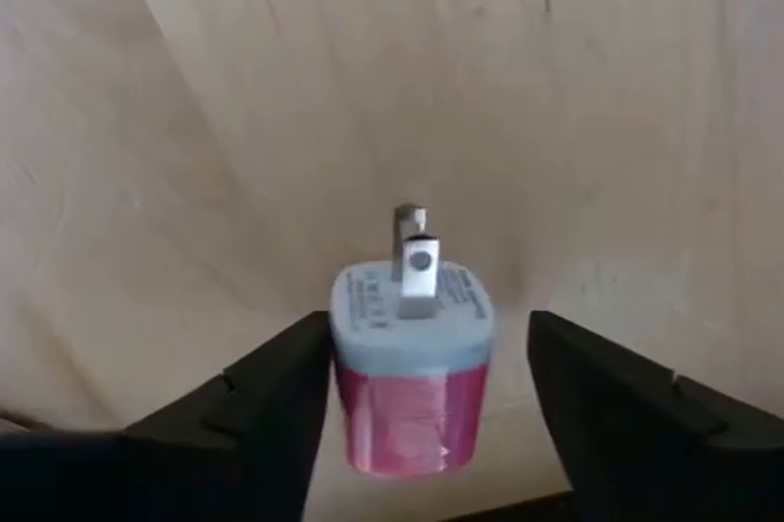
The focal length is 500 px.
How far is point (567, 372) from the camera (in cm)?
8.7
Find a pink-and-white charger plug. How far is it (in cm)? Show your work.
Pixel: (413, 370)
Edge pixels: (399, 206), (430, 475)
Apparent size = sqrt((430 - 399)^2 + (475 - 206)^2) = 271 px
True size ≈ 5.4 cm
Distance from the camera = focal length * true size / apparent size = 500 * 5.4 / 271 = 10.0 cm
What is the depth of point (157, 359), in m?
0.126
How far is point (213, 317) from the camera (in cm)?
12.1
